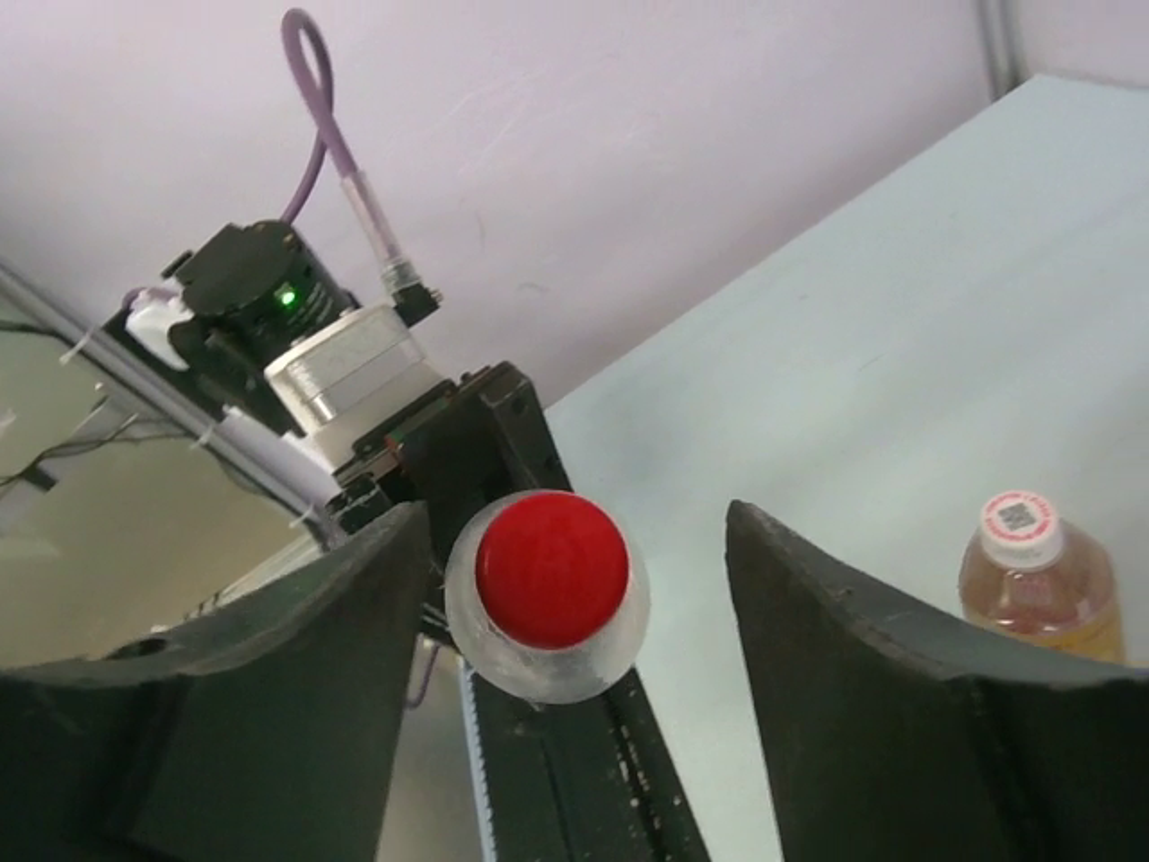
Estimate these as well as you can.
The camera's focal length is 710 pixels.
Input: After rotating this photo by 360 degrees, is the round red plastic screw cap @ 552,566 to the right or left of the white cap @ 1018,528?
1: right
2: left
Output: 2
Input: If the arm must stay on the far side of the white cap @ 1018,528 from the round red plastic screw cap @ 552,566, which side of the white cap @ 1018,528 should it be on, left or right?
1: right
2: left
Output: 1
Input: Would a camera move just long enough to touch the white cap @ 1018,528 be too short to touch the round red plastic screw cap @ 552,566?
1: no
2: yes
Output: 1
